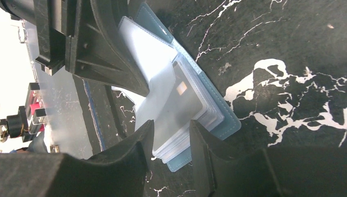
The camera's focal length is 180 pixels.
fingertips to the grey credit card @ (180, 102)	25mm
